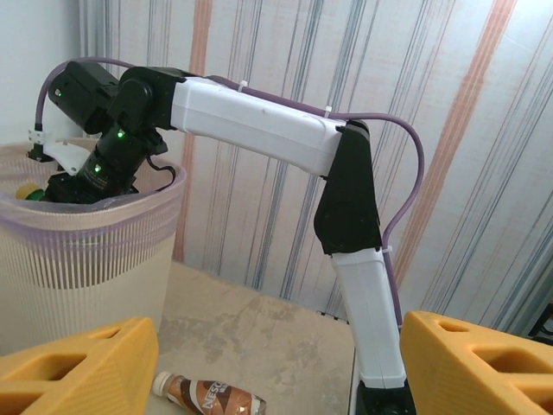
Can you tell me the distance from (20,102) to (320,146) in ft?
2.31

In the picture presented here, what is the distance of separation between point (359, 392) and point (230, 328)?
0.27 meters

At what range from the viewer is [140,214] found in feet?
1.35

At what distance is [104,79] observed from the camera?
0.39 m

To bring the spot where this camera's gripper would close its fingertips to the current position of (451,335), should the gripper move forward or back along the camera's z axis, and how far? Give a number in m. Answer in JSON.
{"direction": "back", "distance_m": 0.020}

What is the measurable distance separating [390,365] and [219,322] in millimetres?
352

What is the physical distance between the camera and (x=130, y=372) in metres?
0.08

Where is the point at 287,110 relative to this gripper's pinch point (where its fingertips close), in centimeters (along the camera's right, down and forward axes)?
(1.4, -13.0, 24.4)

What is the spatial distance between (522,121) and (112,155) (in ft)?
2.13

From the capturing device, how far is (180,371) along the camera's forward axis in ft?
1.78

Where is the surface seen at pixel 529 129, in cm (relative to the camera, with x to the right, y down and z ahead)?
(44.3, -13.1, 57.6)

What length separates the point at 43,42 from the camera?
0.71 metres

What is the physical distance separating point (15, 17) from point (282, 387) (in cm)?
84.3

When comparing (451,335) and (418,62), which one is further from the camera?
(418,62)

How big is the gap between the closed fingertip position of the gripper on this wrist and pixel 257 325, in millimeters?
611

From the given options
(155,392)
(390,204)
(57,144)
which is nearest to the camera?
(57,144)

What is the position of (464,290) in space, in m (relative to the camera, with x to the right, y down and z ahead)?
(0.400, 0.177, 0.699)

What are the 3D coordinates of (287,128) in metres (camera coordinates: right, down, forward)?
(0.014, -0.077, 0.338)

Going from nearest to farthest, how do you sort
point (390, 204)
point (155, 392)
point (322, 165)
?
point (322, 165)
point (155, 392)
point (390, 204)

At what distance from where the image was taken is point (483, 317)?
0.71 m

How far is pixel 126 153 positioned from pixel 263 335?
435mm

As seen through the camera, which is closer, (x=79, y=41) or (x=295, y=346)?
(x=295, y=346)

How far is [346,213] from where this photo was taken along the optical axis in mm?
340

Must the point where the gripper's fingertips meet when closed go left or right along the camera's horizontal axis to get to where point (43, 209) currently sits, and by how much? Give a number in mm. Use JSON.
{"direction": "left", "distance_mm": 236}

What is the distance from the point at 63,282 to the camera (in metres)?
0.39

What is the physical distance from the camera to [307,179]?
72.0cm

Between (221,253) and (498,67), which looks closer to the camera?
(498,67)
